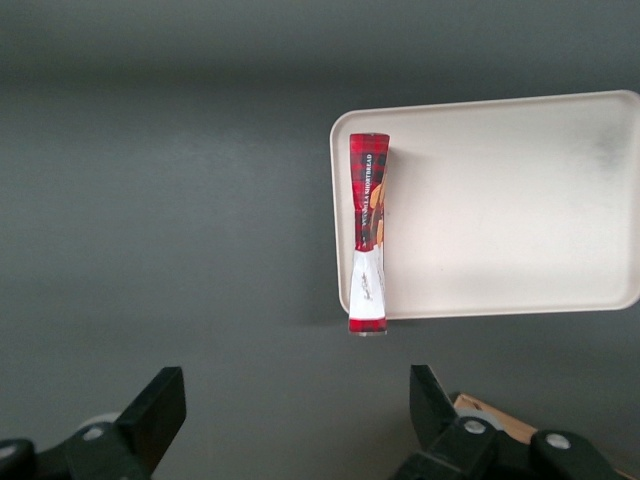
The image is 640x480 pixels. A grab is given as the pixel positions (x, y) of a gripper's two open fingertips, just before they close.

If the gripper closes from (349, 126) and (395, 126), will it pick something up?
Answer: No

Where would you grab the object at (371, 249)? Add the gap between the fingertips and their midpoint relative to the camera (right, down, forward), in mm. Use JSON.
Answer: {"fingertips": [[345, 235], [391, 235]], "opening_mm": 50, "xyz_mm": [49, -10, 422]}

